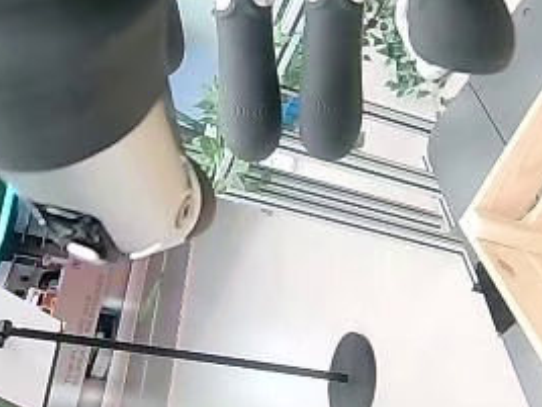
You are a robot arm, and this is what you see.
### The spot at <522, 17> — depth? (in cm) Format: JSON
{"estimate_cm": 98.1}

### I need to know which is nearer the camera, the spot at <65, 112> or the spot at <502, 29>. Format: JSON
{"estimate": "spot at <65, 112>"}

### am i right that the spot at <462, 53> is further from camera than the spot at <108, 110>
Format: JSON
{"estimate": true}

